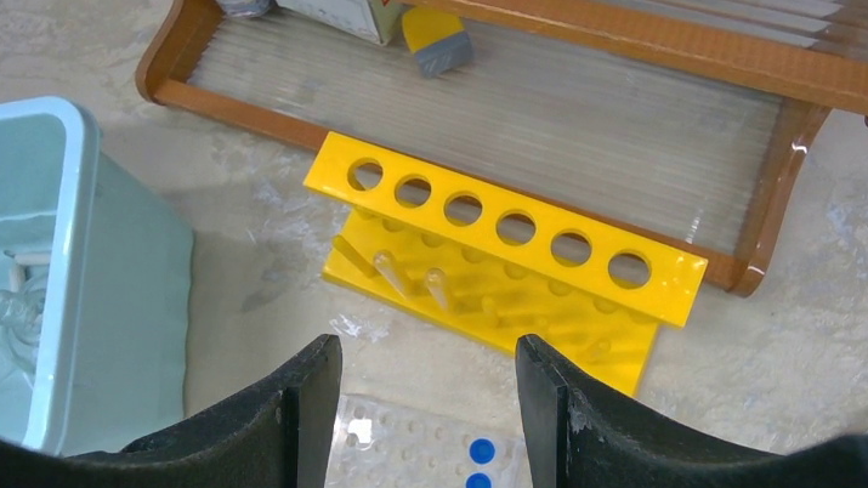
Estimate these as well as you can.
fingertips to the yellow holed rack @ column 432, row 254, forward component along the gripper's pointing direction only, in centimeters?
17.1 cm.
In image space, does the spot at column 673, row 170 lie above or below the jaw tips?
Above.
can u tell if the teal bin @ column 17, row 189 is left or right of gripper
Left.
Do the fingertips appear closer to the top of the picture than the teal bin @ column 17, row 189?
No.
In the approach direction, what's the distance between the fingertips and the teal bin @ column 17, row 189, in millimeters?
203 mm.
